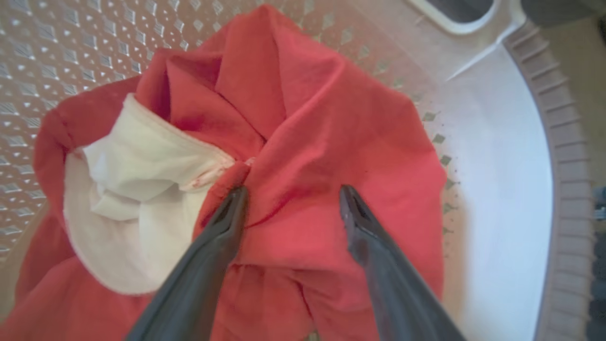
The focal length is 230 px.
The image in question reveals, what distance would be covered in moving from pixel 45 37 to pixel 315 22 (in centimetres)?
12.1

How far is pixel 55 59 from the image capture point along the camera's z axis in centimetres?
9.7

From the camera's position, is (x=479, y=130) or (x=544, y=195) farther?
(x=479, y=130)

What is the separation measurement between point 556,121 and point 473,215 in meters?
0.052

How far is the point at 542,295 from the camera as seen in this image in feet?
0.261

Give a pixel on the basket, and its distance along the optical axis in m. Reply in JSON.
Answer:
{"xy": [502, 156], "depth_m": 0.105}

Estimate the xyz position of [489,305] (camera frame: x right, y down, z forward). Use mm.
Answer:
(78, 59, 91)

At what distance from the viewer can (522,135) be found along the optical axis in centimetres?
9.8

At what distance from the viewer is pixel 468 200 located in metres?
0.115

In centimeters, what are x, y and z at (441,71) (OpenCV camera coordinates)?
(6.9, -4.5, 11.1)

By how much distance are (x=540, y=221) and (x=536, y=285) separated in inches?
0.97

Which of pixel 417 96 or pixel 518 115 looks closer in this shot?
pixel 518 115

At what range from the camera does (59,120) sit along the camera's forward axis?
0.109 m

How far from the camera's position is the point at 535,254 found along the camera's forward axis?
3.39 inches

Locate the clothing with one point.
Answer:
(303, 142)

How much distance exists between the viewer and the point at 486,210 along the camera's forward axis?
107mm

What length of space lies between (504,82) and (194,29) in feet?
0.535

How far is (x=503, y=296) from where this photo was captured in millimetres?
89

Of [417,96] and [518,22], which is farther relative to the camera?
[417,96]
